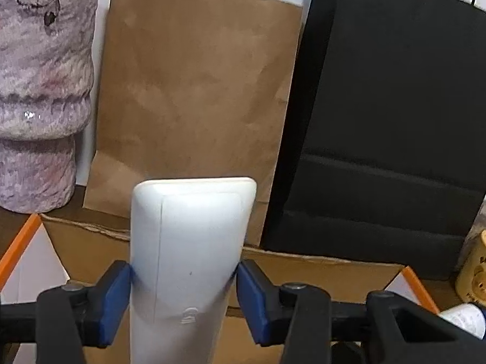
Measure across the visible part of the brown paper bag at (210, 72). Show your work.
Real span: about 20.4 cm
Edge pixels: (103, 54), (289, 86)
Span in pixels = sqrt((289 - 103)^2 + (86 - 54)^2) = 189 px
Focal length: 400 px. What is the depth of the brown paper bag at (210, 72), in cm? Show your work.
Distance from the camera = focal length * real span / span in pixels = 400 * 20.4 / 189 = 43.2 cm
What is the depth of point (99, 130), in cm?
45.2
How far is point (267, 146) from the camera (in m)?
0.421
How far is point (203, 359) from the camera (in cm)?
15.1
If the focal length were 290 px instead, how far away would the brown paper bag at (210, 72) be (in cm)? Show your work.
Distance from the camera = focal length * real span / span in pixels = 290 * 20.4 / 189 = 31.3 cm
